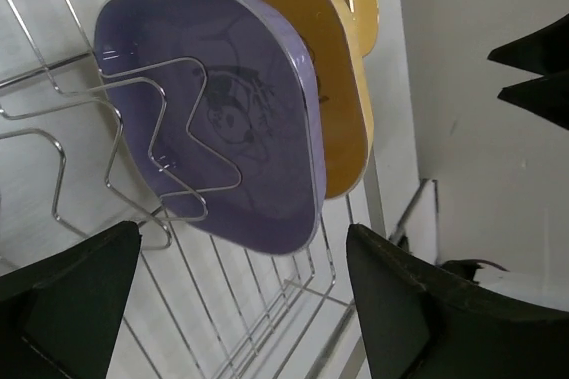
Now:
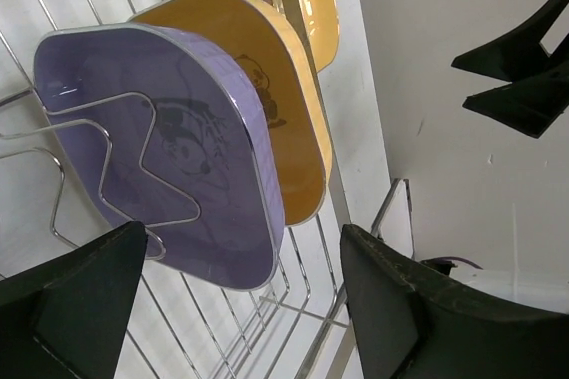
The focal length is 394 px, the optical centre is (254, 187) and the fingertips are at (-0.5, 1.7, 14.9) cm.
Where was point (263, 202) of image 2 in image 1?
[311, 163]
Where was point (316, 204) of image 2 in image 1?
[354, 179]
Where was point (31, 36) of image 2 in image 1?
[92, 2]
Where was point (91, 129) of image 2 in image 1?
[143, 91]
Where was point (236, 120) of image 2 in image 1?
[291, 79]
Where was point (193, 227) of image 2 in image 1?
[234, 194]
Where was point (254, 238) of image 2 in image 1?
[296, 204]
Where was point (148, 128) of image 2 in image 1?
[198, 93]
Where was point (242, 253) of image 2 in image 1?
[281, 221]
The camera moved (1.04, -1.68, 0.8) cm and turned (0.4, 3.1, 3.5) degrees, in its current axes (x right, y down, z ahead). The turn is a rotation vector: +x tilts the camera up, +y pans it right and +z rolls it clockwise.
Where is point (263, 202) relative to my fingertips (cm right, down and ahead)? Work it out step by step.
In image 1: (311, 163)
Lens distortion: small
With the camera's turn undone = (311, 163) rotated by (-0.4, -3.1, -3.5) degrees = (288, 163)
Disparity in y = 163 - 202 = -39 px
Pixels from centre = 163 - 187 = -24 px
Depth = (focal length * move down - pixels from centre * move ahead) / disparity = (394 * (-1.68) - (-24) * 0.8) / (-39) = (-661.92 - (-19.2)) / (-39) = -642.72 / (-39) = 16.5 cm
Right of the camera = (x - centre x) * depth / focal length = (263 - 254) * 16.5 / 394 = 0.4 cm
Down from the camera = (y - centre y) * depth / focal length = (202 - 187) * 16.5 / 394 = 0.6 cm
From the fingertips = (right, down, depth) - fingertips = (0.4, 0.6, 16.5) - (-0.5, 1.7, 14.9) = (0.9, -1.1, 1.6) cm
Would closing now pinch that exact spot? no
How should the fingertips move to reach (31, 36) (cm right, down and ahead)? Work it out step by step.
In image 1: (92, 2)
Lens distortion: small
With the camera's turn undone = (92, 2) rotated by (-0.4, -3.1, -3.5) degrees = (56, 12)
Disparity in x = 56 - 31 = 25 px
Pixels from centre = 56 - 254 = -198 px
Depth = (focal length * move right - pixels from centre * move ahead) / disparity = (394 * 1.04 - (-198) * 0.8) / 25 = (409.76 - (-158.4)) / 25 = 568.16 / 25 = 22.7 cm
Right of the camera: about -13.0 cm
Down from the camera: about -8.8 cm
From the fingertips = (right, down, depth) - fingertips = (-13.0, -8.8, 22.7) - (-0.5, 1.7, 14.9) = (-12.5, -10.5, 7.8) cm
Would closing now pinch that exact spot? no
